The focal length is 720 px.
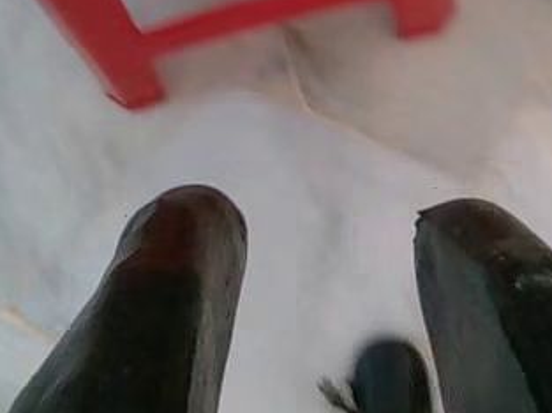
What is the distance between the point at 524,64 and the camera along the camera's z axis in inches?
25.77

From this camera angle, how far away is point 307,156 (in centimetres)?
67.1

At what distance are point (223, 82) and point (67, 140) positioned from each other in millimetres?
165

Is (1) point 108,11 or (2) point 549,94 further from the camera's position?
(2) point 549,94

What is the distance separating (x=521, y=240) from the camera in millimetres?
78

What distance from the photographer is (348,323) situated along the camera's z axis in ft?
2.129

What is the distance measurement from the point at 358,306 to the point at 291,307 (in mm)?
61

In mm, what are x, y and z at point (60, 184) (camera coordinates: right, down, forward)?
(-211, -22, 701)

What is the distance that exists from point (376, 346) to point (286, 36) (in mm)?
307

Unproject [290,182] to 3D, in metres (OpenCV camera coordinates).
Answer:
(0.014, -0.023, 0.671)

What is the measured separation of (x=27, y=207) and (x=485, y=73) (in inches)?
18.19

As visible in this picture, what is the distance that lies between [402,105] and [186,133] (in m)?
0.210

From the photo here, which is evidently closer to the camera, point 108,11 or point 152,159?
point 108,11

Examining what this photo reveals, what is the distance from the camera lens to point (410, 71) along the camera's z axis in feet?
2.189

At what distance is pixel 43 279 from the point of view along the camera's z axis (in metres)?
0.694

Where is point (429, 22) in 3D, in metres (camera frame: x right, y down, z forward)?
(0.140, -0.168, 0.635)

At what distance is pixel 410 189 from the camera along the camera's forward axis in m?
0.655

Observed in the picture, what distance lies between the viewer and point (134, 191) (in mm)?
689

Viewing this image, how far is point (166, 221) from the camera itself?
8.4 centimetres

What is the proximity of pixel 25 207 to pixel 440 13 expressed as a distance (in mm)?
438
